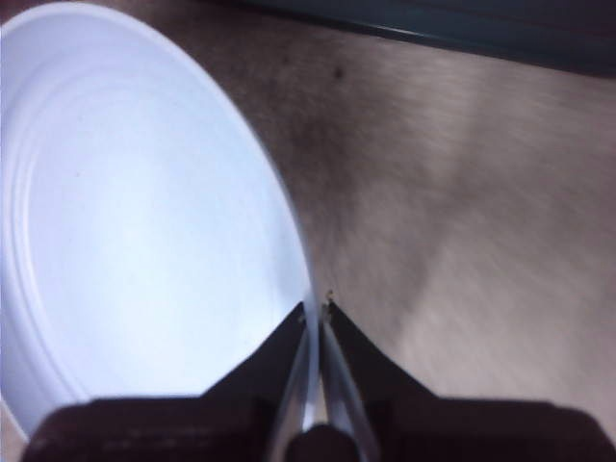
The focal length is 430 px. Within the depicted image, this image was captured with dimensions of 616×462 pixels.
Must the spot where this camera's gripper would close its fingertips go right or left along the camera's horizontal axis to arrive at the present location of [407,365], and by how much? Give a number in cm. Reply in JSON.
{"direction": "right", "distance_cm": 3.8}

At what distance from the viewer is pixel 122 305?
18.9 cm

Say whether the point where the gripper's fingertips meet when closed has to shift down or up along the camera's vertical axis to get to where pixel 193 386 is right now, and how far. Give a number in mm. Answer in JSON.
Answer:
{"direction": "down", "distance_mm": 38}

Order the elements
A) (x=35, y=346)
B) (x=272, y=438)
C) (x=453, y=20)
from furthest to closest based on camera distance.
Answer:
(x=35, y=346), (x=453, y=20), (x=272, y=438)

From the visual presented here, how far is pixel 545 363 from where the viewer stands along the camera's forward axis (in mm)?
167

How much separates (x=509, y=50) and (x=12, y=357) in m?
0.248

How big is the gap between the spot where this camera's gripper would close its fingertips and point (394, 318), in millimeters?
59

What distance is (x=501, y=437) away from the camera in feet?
0.173

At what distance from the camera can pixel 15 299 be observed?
0.671ft

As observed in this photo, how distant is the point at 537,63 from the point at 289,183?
10.4 centimetres

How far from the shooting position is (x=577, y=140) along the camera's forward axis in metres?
0.156

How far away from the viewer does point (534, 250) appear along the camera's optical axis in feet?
0.538

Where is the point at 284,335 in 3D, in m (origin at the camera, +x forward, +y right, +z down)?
(0.105, -0.008, 0.026)

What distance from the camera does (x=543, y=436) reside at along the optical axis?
0.053m

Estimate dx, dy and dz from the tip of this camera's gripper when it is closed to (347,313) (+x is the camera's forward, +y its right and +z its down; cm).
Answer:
(5.3, 1.4, 1.0)

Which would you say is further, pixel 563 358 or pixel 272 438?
pixel 563 358

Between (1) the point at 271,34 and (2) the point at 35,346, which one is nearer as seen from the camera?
(1) the point at 271,34

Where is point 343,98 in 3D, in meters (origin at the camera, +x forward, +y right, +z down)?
(0.177, 0.011, -0.053)

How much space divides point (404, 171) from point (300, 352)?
0.098 metres

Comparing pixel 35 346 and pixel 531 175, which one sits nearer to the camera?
pixel 531 175

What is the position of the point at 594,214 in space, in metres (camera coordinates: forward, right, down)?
(0.157, 0.101, -0.006)

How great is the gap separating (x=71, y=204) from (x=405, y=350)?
154mm

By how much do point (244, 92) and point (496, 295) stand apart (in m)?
0.133

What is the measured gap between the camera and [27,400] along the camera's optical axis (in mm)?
199

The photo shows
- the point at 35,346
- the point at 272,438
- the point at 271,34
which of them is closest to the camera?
the point at 272,438

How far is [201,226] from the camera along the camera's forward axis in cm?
16.2

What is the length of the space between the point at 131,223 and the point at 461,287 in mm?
135
